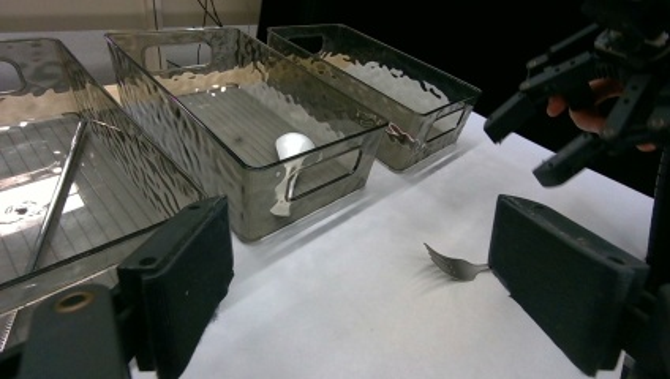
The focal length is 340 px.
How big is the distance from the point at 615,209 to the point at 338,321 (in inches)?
16.12

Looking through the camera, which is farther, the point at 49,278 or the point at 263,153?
the point at 263,153

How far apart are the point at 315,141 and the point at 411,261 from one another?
0.18 metres

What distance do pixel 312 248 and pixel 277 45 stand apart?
0.974 ft

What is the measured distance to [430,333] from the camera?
0.24 metres

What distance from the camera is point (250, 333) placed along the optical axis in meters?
0.21

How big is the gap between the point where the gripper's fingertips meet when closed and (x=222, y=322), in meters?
0.15

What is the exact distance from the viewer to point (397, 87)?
1.695 ft

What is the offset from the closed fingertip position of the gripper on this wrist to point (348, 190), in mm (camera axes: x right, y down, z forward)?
(4, -5, 223)

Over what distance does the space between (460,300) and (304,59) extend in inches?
12.71

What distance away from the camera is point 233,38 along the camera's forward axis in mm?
433

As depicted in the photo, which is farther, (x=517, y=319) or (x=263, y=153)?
(x=263, y=153)

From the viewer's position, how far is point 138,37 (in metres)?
0.36

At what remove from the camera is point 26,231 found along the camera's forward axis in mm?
236

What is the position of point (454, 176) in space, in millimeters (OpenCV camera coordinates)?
(145, -16, 410)

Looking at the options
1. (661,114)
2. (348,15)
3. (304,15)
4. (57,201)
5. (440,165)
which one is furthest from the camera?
(304,15)

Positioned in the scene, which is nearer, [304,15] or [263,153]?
[263,153]

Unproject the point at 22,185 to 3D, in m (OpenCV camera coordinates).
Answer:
(-0.243, -0.003, 0.265)

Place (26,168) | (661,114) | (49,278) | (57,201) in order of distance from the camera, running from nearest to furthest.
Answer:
(49,278) < (661,114) < (57,201) < (26,168)

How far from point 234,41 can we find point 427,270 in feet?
1.19

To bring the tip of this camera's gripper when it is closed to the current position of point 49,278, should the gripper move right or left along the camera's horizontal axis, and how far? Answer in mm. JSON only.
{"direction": "left", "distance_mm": 132}

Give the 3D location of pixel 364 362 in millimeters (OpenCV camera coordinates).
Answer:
(20, 110, 216)

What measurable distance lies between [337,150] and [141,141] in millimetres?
141

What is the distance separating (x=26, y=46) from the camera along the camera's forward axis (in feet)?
0.96

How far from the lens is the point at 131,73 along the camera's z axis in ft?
1.05

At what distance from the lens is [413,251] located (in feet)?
0.98

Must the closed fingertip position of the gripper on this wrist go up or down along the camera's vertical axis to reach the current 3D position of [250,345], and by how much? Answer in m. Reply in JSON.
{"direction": "down", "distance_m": 0.089}
